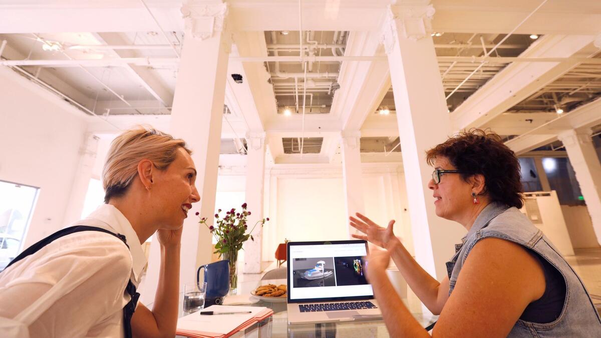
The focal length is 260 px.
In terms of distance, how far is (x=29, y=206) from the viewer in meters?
6.46

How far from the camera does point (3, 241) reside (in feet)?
19.5

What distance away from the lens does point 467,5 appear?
357cm

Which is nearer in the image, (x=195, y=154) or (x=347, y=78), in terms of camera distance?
(x=195, y=154)

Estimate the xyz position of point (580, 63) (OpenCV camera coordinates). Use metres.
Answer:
(5.71, -2.14, 5.26)

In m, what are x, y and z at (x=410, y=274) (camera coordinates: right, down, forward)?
(0.55, 0.53, 1.29)

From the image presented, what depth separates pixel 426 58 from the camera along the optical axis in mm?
3180

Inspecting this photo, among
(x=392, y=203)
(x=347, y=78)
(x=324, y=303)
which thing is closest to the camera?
(x=324, y=303)

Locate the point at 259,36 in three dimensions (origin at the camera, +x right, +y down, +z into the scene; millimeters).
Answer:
(-721, -2315, 4500)

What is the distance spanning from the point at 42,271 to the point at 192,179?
0.60 m

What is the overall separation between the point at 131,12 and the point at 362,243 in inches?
165

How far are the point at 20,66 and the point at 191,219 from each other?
6.57 m

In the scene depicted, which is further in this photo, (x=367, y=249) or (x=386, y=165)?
(x=386, y=165)

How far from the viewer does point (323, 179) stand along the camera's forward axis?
11.9 metres

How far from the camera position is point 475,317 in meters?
0.69

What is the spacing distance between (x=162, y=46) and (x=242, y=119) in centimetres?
315

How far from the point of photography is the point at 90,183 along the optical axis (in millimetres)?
9086

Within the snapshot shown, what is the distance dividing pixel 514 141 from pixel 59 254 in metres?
12.2

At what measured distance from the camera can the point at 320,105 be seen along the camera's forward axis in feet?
24.6

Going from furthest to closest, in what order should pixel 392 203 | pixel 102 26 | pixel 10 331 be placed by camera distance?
pixel 392 203 → pixel 102 26 → pixel 10 331

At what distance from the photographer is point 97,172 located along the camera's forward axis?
29.8ft

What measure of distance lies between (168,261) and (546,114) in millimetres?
10512

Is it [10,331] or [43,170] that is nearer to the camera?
[10,331]
